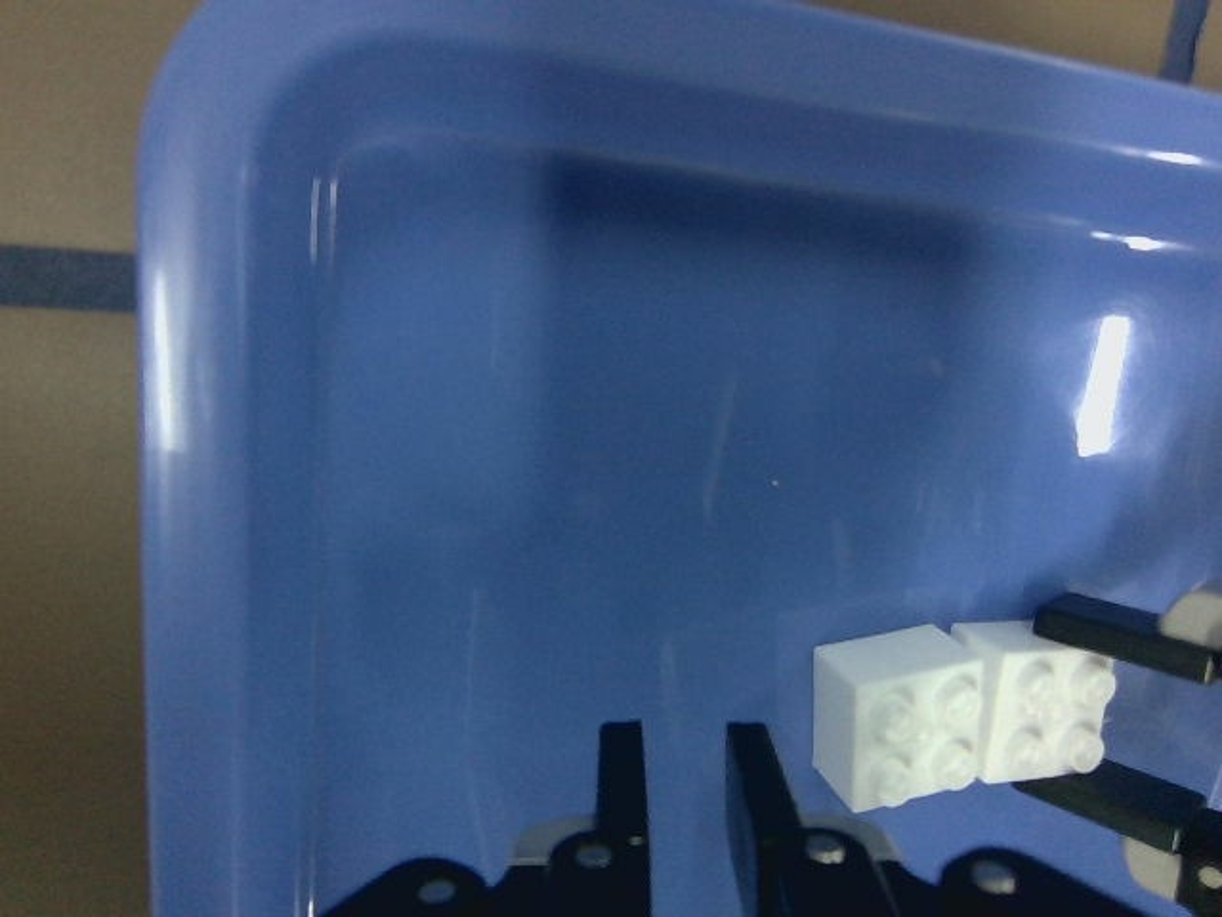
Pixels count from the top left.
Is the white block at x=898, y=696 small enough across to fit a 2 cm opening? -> No.
